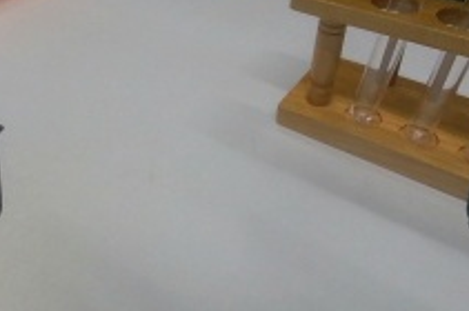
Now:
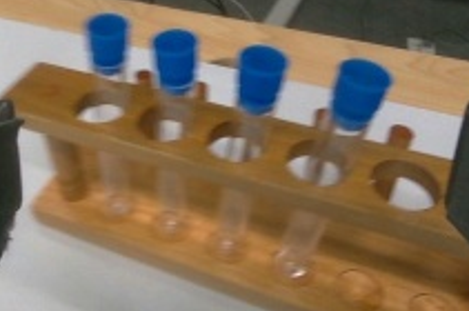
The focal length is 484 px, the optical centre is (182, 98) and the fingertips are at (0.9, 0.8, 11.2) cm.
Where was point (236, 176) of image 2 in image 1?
out of view
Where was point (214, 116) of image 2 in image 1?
out of view
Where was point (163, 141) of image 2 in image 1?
out of view
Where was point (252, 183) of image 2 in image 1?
out of view
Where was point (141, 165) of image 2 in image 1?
[401, 82]
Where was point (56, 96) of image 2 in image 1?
out of view
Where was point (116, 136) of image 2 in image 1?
[421, 23]
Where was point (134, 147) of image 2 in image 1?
[441, 33]
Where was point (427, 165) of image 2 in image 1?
out of view
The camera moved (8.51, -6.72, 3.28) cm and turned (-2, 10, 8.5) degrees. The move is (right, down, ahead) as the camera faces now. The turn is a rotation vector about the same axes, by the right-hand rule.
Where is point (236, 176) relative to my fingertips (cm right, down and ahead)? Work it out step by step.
Match in image 1: out of view, so can't triangulate
Estimated depth ≈ 17.2 cm
Right of the camera = (x - centre x) × depth / focal length = (236 - 182) × 17.2 / 484 = 1.9 cm
Down from the camera = (y - centre y) × depth / focal length = (176 - 98) × 17.2 / 484 = 2.8 cm
Offset = (right, down, depth) - fingertips = (1.9, 2.8, 17.2) - (0.9, 0.8, 11.2) = (1.0, 2.0, 6.0) cm
Between the fingers? no
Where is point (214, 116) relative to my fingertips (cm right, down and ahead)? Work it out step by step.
Match in image 1: out of view, so can't triangulate
Estimated depth ≈ 19.4 cm
Right of the camera = (x - centre x) × depth / focal length = (214 - 182) × 19.4 / 484 = 1.3 cm
Down from the camera = (y - centre y) × depth / focal length = (116 - 98) × 19.4 / 484 = 0.7 cm
Offset = (right, down, depth) - fingertips = (1.3, 0.7, 19.4) - (0.9, 0.8, 11.2) = (0.4, -0.1, 8.2) cm
Between the fingers? no
